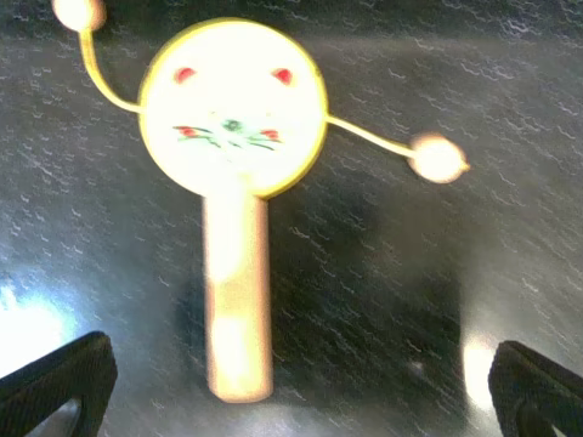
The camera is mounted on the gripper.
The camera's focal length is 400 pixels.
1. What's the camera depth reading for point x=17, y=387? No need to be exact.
71 millimeters
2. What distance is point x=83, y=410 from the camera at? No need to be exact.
86 millimeters
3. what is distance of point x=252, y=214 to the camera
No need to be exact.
124 millimeters
